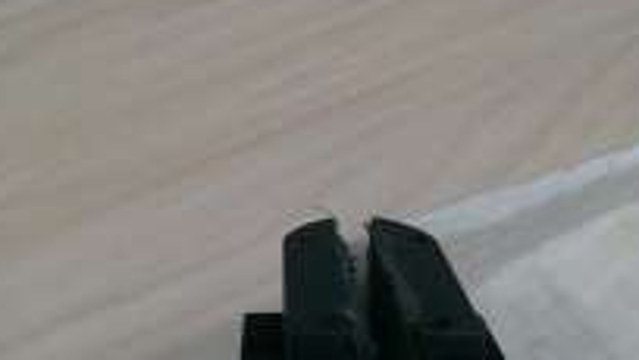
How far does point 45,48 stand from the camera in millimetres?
270

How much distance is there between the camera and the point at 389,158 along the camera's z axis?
24.8cm

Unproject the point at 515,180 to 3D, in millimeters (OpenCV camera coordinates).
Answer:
(70, 0, 247)

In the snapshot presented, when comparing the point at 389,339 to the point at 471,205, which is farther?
the point at 471,205

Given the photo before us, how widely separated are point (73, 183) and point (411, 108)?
0.419 ft

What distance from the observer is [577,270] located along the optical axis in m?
0.223

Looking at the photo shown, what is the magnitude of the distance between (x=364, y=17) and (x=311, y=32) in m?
0.026

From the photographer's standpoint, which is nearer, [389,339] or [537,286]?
[389,339]

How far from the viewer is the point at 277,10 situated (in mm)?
299

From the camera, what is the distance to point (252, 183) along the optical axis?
0.768 ft

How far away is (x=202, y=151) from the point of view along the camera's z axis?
24.2 cm

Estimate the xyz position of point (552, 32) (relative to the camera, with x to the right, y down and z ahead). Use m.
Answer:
(0.101, -0.063, 0.305)

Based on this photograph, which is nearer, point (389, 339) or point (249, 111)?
point (389, 339)

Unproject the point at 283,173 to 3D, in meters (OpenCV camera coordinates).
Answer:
(-0.013, -0.002, 0.238)

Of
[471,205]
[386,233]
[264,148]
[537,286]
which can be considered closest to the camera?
[386,233]

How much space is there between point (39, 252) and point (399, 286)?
15.6cm

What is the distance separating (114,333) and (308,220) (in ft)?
0.237

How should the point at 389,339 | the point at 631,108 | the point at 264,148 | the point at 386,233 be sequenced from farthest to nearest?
the point at 631,108, the point at 264,148, the point at 386,233, the point at 389,339

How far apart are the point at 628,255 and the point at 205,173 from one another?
0.476 feet

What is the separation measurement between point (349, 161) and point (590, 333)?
9.8 cm

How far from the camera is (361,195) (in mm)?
235

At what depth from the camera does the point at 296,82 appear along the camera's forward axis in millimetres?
269

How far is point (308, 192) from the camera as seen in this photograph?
0.766 feet
